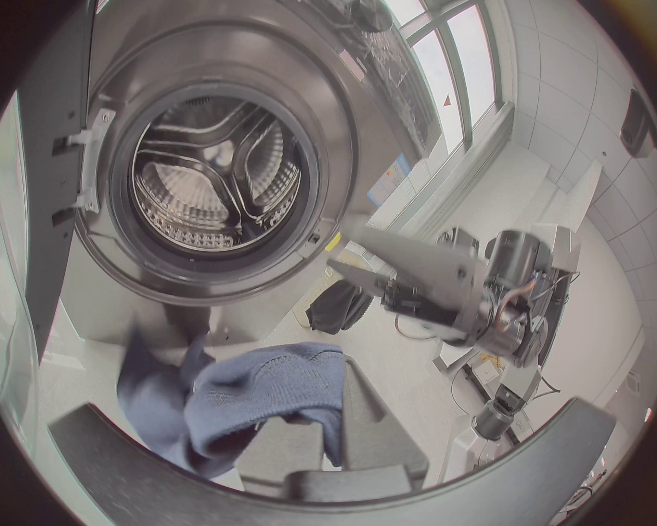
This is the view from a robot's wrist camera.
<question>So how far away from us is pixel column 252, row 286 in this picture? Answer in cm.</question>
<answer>~37.1 centimeters</answer>
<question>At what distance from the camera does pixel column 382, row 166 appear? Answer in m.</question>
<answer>~0.299 meters</answer>
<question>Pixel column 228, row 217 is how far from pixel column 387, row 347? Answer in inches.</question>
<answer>~48.3 inches</answer>
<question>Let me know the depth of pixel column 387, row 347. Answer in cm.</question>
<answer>~114.7 centimeters</answer>
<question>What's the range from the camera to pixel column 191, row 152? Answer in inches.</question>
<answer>~13.0 inches</answer>
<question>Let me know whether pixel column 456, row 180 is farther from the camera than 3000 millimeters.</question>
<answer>No</answer>
